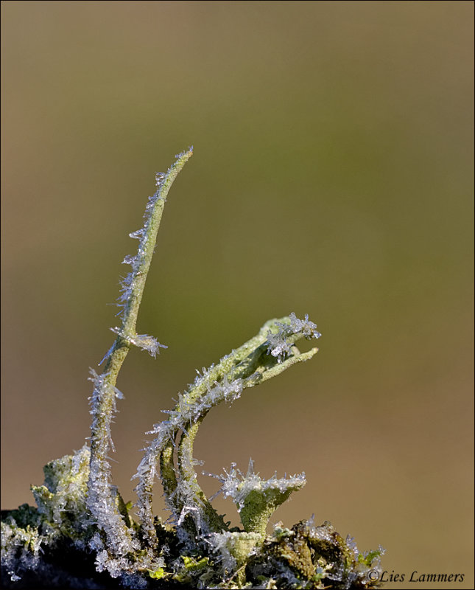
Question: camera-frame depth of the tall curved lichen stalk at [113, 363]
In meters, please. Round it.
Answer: 0.06 meters

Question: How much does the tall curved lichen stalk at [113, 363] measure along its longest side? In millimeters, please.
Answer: 28 millimeters

